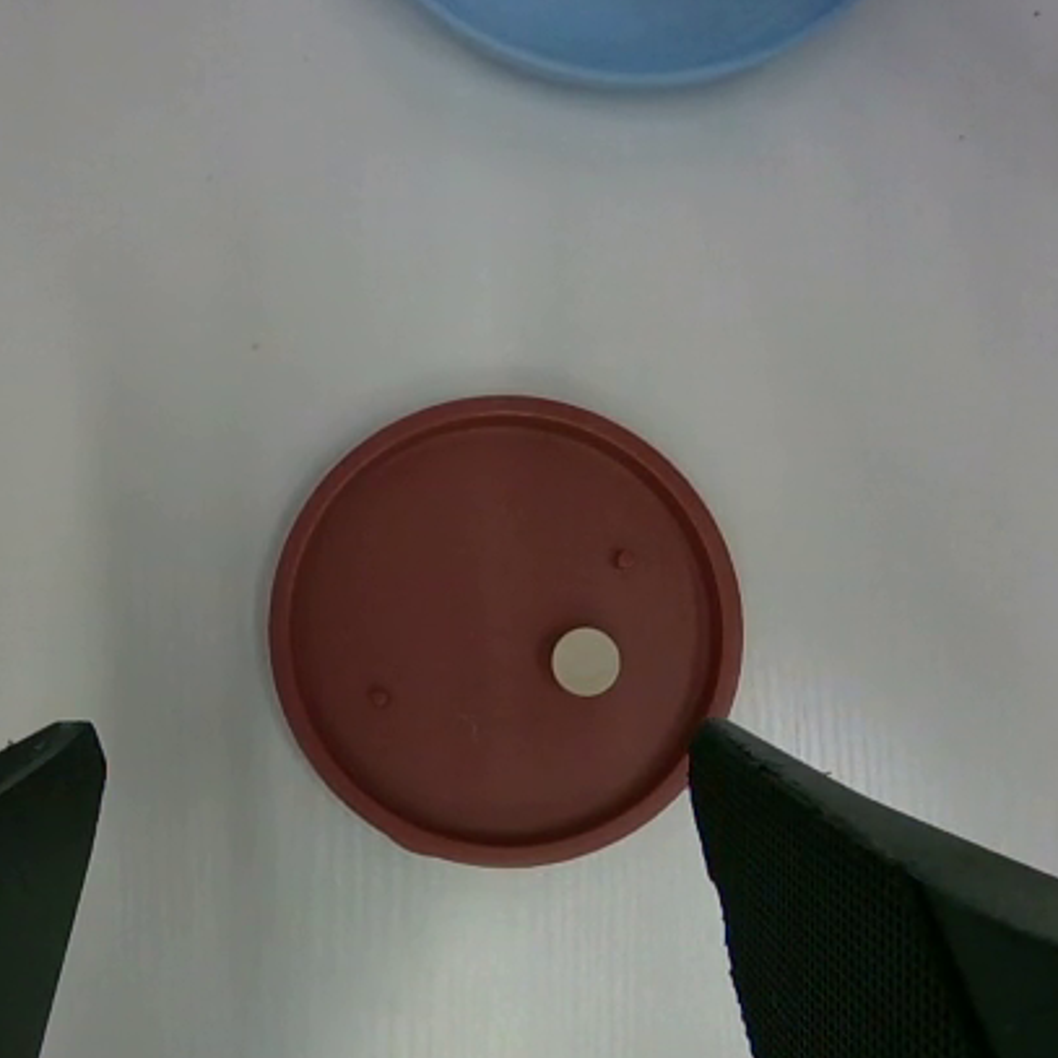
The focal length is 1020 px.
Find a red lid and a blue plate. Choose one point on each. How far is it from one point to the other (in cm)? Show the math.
Red lid: pixel (490, 529), depth ≈ 31.9 cm
Blue plate: pixel (617, 40), depth ≈ 33.0 cm
Gap in the image plane ≈ 16.7 cm
Depth gap = 33.0 − 31.9 = 1.1 cm
Straight-line distance = √(gap in the image plane² + depth gap²) = √(16.7² + 1.1²) = 16.7 cm
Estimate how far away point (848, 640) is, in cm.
32.1
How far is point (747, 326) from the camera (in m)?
0.328
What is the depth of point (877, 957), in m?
0.090
